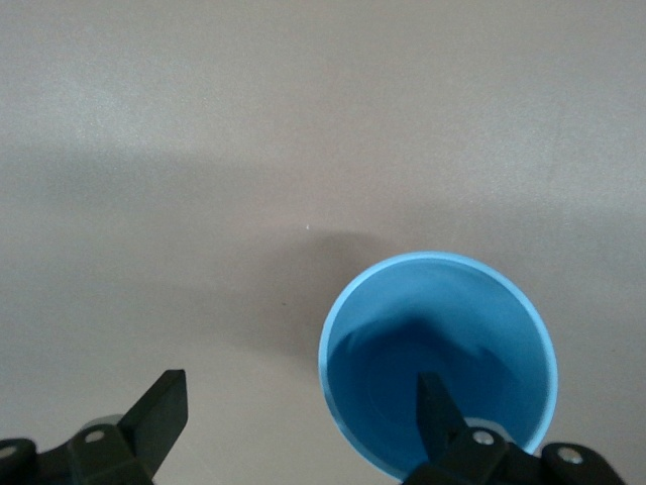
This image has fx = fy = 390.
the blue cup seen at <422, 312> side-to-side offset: 6 centimetres to the right
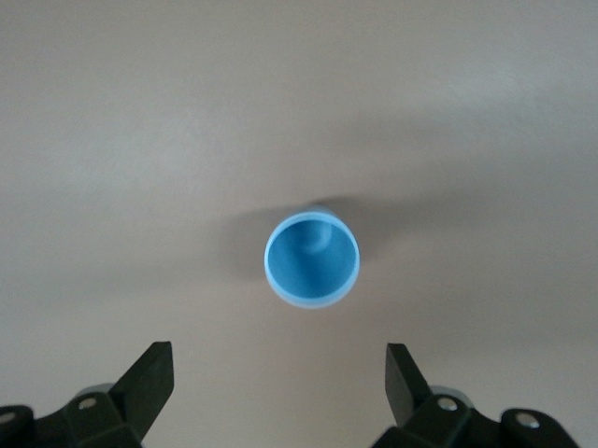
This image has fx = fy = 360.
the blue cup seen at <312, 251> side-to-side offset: 2 centimetres to the right
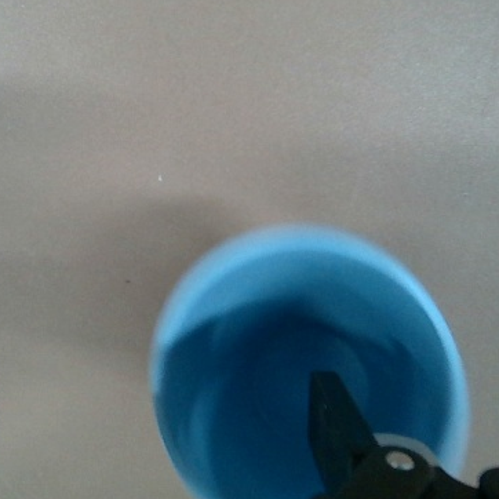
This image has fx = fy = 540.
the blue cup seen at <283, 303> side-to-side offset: 4 centimetres to the right
